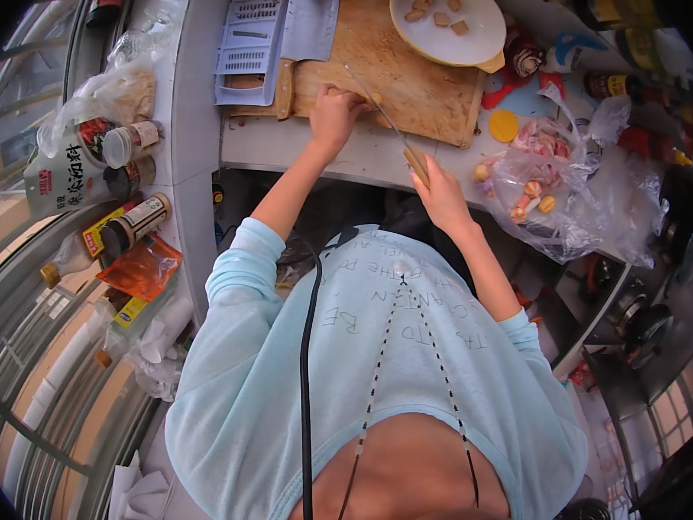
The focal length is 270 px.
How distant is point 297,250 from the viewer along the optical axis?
1.008 meters

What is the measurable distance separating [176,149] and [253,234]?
230 millimetres

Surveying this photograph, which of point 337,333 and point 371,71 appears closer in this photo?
point 337,333

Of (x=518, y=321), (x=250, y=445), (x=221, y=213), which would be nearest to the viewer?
(x=250, y=445)

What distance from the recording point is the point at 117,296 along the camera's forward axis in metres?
0.342

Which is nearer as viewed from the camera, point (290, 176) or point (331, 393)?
point (331, 393)

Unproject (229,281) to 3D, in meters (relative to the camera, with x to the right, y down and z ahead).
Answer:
(-0.123, 0.022, 0.261)

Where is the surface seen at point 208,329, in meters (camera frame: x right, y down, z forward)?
(-0.125, 0.063, 0.213)

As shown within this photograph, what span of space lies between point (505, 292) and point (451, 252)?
15.2 centimetres

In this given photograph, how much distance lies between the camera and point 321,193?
3.237 feet

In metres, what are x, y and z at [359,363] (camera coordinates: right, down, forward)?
(0.011, 0.084, 0.204)

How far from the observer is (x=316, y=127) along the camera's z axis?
0.365 m

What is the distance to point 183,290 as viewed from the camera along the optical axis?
1.527 ft

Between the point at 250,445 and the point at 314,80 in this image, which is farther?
the point at 314,80

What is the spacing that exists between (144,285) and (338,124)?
439mm

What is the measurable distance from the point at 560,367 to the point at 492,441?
3.328 ft

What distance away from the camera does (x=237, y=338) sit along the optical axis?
20.7 centimetres

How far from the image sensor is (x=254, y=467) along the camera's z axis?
0.123 meters

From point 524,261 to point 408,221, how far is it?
3.594 feet

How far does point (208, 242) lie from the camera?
0.521m

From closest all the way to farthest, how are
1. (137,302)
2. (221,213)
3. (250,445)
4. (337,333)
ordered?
1. (250,445)
2. (337,333)
3. (137,302)
4. (221,213)

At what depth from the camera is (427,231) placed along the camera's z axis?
0.451m

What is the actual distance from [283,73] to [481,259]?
433 millimetres
